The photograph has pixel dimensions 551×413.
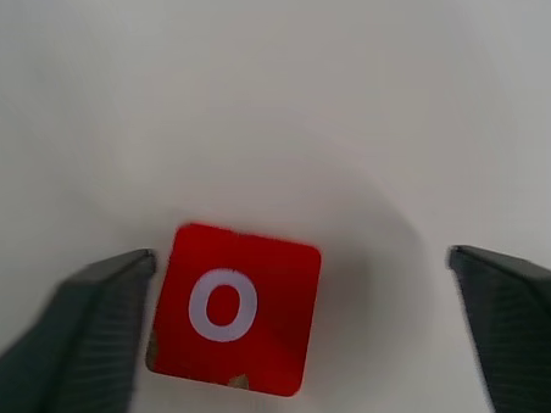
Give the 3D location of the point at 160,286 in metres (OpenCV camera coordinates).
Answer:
(-0.025, 0.018, 0.106)

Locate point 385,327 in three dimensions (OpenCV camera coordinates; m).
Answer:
(0.025, 0.027, 0.107)

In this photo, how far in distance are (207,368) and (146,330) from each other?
17mm

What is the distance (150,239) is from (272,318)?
0.034 meters

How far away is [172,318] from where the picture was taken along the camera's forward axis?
0.318 feet

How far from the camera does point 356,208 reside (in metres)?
0.116

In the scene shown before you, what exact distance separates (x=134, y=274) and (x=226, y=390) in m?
0.037

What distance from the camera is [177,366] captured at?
0.308 feet

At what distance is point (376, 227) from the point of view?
4.52 inches

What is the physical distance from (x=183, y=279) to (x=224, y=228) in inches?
0.68

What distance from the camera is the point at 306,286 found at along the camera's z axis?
101mm

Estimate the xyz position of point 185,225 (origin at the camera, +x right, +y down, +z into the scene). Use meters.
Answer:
(-0.019, 0.004, 0.104)

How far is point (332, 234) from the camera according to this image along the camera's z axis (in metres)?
0.114

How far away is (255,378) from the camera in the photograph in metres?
0.095

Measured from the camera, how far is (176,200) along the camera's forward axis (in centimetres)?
11.2

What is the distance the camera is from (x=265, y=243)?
0.103 m
